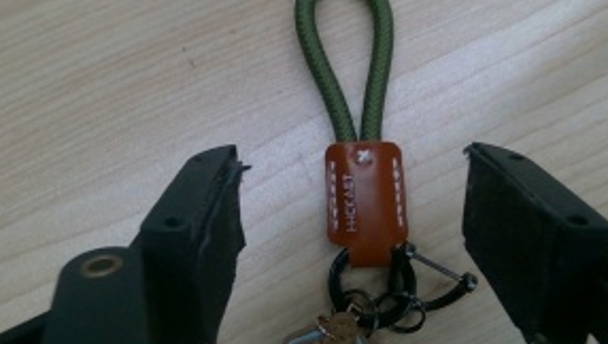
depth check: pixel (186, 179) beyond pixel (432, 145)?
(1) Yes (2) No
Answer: 2
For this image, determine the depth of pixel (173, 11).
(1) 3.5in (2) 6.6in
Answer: 2
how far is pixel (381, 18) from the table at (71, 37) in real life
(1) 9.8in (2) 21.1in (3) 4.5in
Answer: 3
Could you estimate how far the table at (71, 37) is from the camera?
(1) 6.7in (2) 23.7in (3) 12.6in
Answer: 1
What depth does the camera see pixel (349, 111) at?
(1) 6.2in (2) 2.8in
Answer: 1
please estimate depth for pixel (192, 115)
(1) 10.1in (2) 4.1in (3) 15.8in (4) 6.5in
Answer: 4
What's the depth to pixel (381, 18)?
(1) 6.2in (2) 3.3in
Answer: 1
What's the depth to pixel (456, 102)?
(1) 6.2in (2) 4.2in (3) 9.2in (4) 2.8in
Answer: 1
